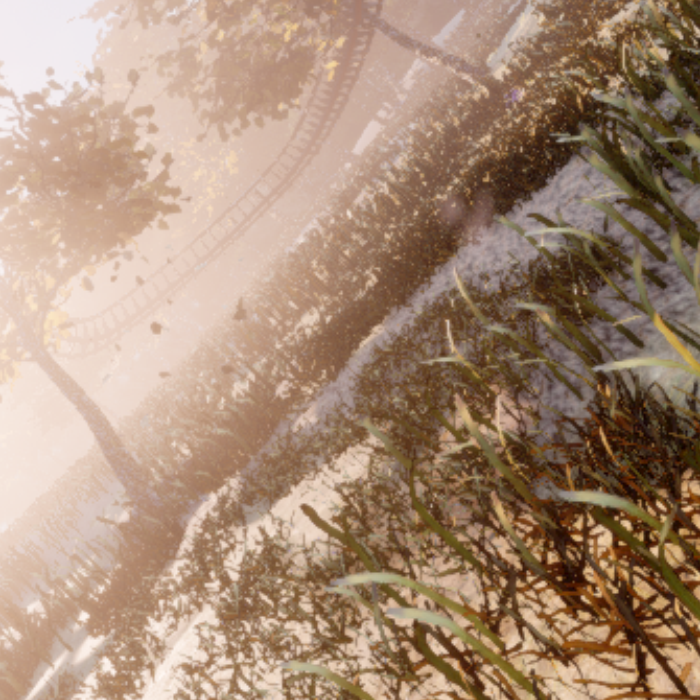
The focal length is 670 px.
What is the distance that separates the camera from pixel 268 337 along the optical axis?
25.2 metres

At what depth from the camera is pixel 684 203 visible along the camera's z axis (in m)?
6.20

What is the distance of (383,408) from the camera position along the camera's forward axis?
8.87 m

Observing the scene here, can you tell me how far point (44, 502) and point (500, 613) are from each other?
123ft

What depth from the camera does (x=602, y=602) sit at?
3676mm

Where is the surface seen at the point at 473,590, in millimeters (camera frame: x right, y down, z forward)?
(818, 1581, 5066)

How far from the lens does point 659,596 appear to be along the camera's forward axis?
12.2 feet

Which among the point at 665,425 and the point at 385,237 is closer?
the point at 665,425

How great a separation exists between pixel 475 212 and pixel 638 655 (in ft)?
34.1

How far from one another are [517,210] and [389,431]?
484 centimetres

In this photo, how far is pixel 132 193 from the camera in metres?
18.7

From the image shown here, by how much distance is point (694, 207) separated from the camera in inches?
236

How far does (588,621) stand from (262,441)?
36.2ft

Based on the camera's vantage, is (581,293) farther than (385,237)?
No

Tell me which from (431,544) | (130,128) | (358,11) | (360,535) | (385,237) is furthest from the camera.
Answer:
(358,11)

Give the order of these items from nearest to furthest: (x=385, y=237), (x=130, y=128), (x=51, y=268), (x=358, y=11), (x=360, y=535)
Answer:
(x=360, y=535)
(x=51, y=268)
(x=130, y=128)
(x=385, y=237)
(x=358, y=11)

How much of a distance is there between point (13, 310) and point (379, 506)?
556 inches

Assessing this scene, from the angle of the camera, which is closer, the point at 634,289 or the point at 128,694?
the point at 634,289

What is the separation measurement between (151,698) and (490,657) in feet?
22.0

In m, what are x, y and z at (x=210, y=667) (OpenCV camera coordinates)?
(-1.59, 3.38, 7.99)

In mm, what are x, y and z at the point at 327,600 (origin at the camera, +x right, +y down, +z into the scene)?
(-241, 2125, 6398)

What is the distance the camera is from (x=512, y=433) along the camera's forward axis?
560 centimetres

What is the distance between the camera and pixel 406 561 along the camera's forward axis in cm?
572
